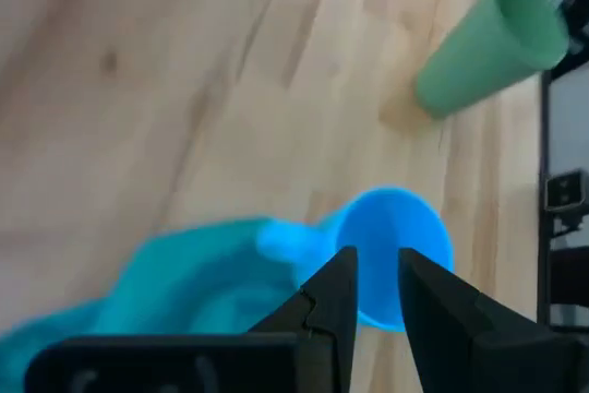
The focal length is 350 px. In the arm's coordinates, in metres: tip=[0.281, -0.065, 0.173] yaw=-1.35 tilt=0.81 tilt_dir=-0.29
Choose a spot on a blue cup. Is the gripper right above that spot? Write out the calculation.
Blue cup: pixel (388, 222)
Going straight down, the gripper lands at: (251, 297)
Error right in the image ≈ 0.080 m
Error up in the image ≈ 0.052 m
Image right, in the arm's axes = (cos(yaw), sin(yaw)) = (cos(-1.35), sin(-1.35)) = (0.219, -0.976)
Image up, in the arm's axes = (-sin(yaw), cos(yaw)) = (0.976, 0.219)
Move = error right × image right + error up × image up = 0.080 × (0.219, -0.976) + 0.052 × (0.976, 0.219) = (0.068, -0.067) m
Target = tip + move = (0.281, -0.065) + (0.068, -0.067) = (0.349, -0.132) m
Distance to move = √(0.068² + (-0.067)²) = 0.095 m
Lined up (within 0.02 m)? 0.095 ≥ 0.02, so no
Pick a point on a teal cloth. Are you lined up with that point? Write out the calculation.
Teal cloth: pixel (199, 287)
Going straight down, the gripper lands at: (251, 297)
Error right in the image ≈ -0.037 m
Error up in the image ≈ 0.004 m
Image right, in the arm's axes = (cos(yaw), sin(yaw)) = (cos(-1.35), sin(-1.35)) = (0.219, -0.976)
Image up, in the arm's axes = (-sin(yaw), cos(yaw)) = (0.976, 0.219)
Move = error right × image right + error up × image up = -0.037 × (0.219, -0.976) + 0.004 × (0.976, 0.219) = (-0.004, 0.037) m
Target = tip + move = (0.281, -0.065) + (-0.004, 0.037) = (0.277, -0.028) m
Distance to move = √((-0.004)² + 0.037²) = 0.037 m
Lined up (within 0.02 m)? 0.037 ≥ 0.02, so no
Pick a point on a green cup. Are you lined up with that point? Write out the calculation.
Green cup: pixel (507, 43)
Going straight down, the gripper lands at: (251, 297)
Error right in the image ≈ 0.155 m
Error up in the image ≈ 0.190 m
Image right, in the arm's axes = (cos(yaw), sin(yaw)) = (cos(-1.35), sin(-1.35)) = (0.219, -0.976)
Image up, in the arm's axes = (-sin(yaw), cos(yaw)) = (0.976, 0.219)
Move = error right × image right + error up × image up = 0.155 × (0.219, -0.976) + 0.190 × (0.976, 0.219) = (0.219, -0.110) m
Target = tip + move = (0.281, -0.065) + (0.219, -0.110) = (0.500, -0.175) m
Distance to move = √(0.219² + (-0.110)²) = 0.245 m
Lined up (within 0.02 m)? 0.245 ≥ 0.02, so no
